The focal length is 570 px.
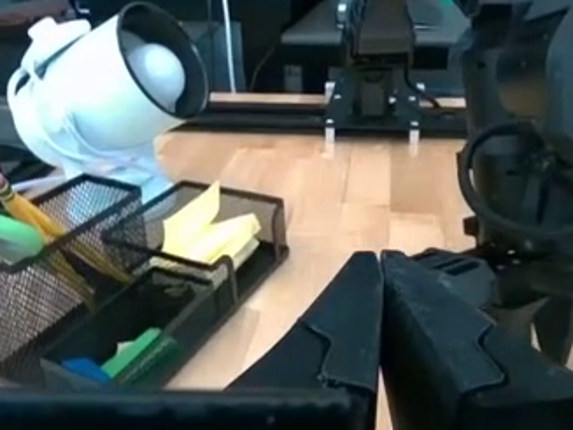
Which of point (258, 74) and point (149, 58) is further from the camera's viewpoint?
point (258, 74)

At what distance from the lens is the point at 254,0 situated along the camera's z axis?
0.992 m

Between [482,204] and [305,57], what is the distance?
73.8 centimetres

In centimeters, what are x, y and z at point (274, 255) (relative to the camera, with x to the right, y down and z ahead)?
(-0.9, 3.3, 47.9)

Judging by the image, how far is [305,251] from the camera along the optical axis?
1.620 ft

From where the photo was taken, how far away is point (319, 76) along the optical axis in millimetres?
1002

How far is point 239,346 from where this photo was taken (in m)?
0.392

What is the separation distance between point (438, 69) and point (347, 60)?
35.6 cm

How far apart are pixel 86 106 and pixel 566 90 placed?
15.13 inches

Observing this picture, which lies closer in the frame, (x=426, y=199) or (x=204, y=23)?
(x=426, y=199)

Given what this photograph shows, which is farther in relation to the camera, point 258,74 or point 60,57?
point 258,74

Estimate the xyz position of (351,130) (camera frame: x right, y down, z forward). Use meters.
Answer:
(0.085, -0.109, 0.724)

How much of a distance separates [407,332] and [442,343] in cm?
1.1

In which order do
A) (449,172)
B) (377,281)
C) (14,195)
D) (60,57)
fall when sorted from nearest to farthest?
(377,281) → (14,195) → (60,57) → (449,172)

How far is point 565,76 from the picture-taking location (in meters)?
0.216

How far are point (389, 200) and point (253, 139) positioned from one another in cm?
23.3

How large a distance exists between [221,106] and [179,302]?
43.5 centimetres

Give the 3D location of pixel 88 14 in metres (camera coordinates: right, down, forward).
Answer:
(-0.380, -0.386, 1.095)

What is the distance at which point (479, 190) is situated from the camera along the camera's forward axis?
0.321 metres

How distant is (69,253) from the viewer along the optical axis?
0.342 m

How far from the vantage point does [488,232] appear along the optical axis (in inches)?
12.78

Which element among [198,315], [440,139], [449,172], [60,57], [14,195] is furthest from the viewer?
[440,139]

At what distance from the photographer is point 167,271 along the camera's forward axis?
1.324 feet
